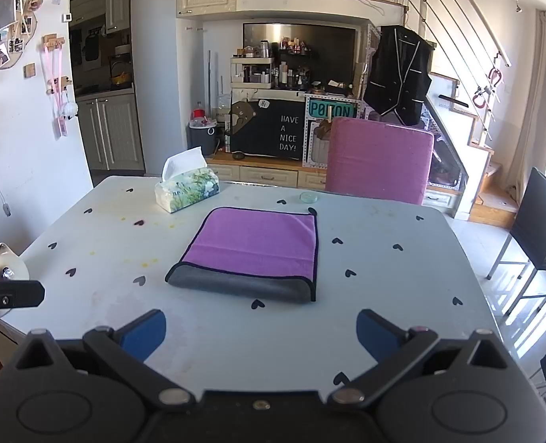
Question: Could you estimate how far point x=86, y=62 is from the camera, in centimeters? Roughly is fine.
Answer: 251 centimeters from the camera.

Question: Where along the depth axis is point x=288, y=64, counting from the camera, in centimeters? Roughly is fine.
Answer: Roughly 214 centimeters from the viewpoint.

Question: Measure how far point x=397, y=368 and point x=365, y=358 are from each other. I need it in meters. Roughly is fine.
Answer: Looks like 0.45 meters.

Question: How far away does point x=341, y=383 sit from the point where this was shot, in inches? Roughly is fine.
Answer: Roughly 16 inches.

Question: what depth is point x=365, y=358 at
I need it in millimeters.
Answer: It's about 445 millimeters away.

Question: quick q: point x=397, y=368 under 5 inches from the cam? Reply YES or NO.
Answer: YES

